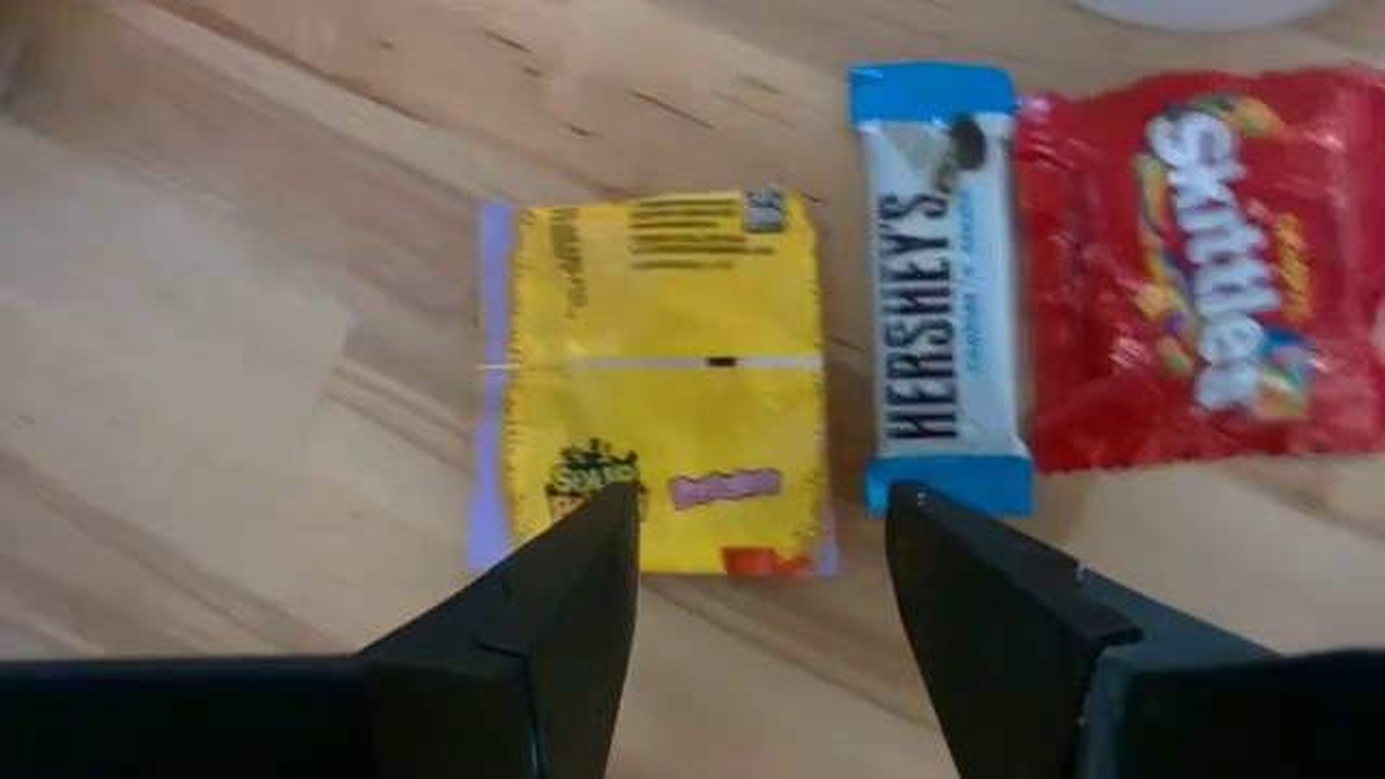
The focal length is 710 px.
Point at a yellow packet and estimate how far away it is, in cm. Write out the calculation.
Location: (661, 412)
Edge pixels: (652, 195), (652, 572)
Size in the image = 572 - 195 = 377 px
Actual size ~ 8.3 cm
Distance = focal length * actual size / size in the image = 710 * 8.3 / 377 = 15.6 cm
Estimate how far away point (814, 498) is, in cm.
15.1
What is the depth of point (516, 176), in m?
0.167
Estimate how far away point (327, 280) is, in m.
0.173
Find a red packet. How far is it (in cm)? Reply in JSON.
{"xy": [1191, 271], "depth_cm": 13.8}
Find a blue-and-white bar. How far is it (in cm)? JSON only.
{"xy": [942, 282], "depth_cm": 14.6}
